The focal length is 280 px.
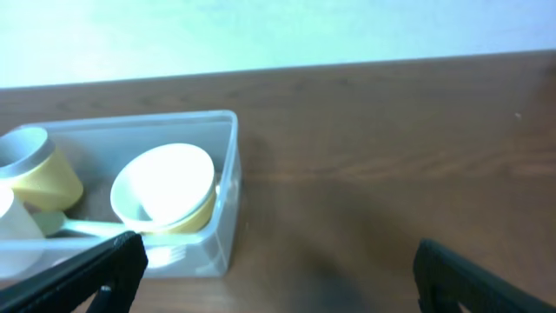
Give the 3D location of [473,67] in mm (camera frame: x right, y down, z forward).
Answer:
(402, -179, 568)

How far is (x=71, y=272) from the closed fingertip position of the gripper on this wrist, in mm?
57

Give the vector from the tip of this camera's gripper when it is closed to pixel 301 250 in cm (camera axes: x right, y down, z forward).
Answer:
(2.9, 7.2, 22.0)

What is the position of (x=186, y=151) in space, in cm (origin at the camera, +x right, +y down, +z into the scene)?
(-11.1, -0.4, 35.2)

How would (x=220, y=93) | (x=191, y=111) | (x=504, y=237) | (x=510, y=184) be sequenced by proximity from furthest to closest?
1. (x=220, y=93)
2. (x=191, y=111)
3. (x=510, y=184)
4. (x=504, y=237)

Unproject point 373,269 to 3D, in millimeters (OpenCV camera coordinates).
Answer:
(101, 119, 290)

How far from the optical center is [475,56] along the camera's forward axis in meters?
0.600

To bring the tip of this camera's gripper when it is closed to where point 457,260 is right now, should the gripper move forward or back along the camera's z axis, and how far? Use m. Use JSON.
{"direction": "back", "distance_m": 0.017}

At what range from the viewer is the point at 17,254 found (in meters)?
0.252

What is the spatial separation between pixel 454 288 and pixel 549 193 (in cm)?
38.5

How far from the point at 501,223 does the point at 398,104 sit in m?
0.251

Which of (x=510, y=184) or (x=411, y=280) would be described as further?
(x=510, y=184)

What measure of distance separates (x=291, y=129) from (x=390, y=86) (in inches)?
8.90

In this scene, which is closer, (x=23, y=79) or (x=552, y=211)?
(x=552, y=211)

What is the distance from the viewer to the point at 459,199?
1.123 ft

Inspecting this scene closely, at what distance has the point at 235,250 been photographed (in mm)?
322

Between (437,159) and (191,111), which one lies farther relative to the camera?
(191,111)

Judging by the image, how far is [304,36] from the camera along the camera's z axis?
0.588 m

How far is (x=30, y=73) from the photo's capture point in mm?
671

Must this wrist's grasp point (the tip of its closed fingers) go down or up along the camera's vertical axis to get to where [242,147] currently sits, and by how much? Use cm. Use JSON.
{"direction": "up", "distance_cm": 4.8}

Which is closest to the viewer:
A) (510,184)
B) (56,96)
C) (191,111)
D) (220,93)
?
(510,184)

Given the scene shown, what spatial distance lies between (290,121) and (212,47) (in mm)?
266

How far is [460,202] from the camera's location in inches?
13.38

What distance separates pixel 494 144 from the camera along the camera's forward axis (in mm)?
405

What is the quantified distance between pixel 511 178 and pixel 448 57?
355 mm

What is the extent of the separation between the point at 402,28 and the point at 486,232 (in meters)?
0.438

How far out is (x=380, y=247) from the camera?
30.8cm
